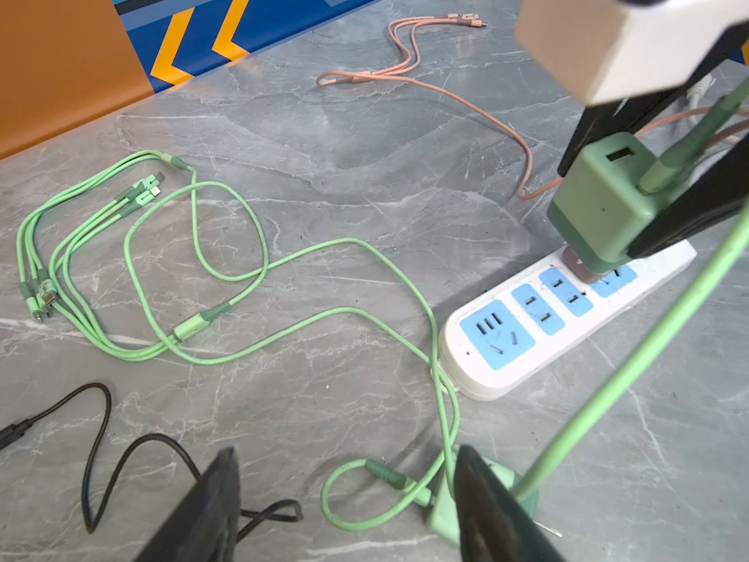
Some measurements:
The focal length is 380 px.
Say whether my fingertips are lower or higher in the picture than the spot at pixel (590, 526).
higher

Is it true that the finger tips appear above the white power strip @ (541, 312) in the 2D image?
no

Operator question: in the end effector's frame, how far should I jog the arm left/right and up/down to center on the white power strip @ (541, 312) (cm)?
right: 12.2 centimeters, then down: 5.1 centimeters

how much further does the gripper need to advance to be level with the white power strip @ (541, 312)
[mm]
roughly 135 millimeters

